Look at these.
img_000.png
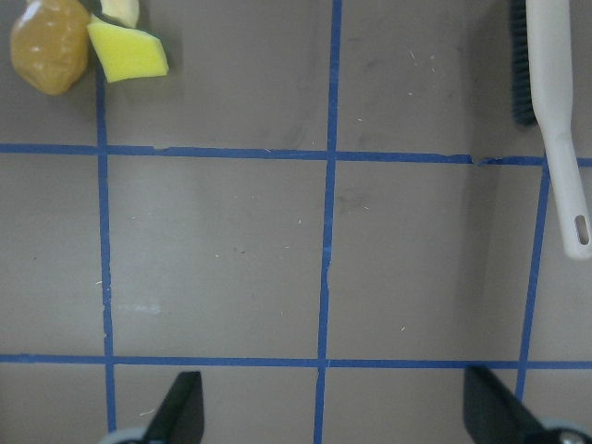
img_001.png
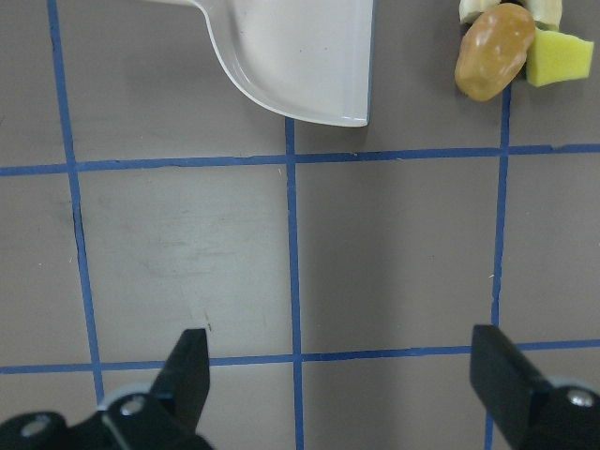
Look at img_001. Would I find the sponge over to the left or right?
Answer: right
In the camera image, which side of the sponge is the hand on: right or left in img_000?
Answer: right
